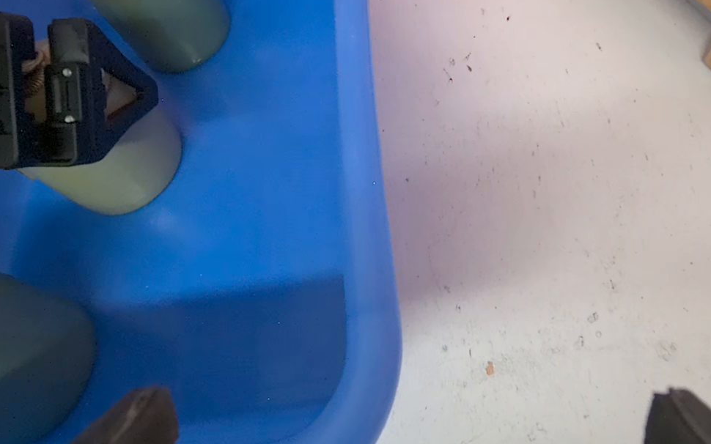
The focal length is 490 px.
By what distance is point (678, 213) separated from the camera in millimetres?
280

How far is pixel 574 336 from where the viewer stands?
0.27m

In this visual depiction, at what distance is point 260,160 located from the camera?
1.191 feet

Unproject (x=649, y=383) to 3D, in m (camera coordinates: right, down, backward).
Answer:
(0.156, 0.078, -0.256)

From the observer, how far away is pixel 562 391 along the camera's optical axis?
266 millimetres

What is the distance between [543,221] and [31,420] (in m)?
0.30

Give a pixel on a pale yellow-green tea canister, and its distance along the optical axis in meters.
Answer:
[122,174], 0.341 meters

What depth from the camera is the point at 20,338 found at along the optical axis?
0.917 feet

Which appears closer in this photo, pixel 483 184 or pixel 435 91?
pixel 483 184

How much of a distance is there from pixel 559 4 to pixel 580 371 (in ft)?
0.83

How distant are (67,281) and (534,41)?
36.0 cm

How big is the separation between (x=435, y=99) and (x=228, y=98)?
0.16 metres

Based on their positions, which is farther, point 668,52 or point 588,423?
point 668,52

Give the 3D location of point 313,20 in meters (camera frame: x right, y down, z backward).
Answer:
(-0.034, -0.158, -0.401)

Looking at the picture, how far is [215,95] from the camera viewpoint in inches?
15.57

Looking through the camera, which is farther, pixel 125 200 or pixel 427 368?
pixel 125 200

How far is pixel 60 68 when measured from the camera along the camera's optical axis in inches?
10.02

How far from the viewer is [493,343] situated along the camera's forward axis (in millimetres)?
283
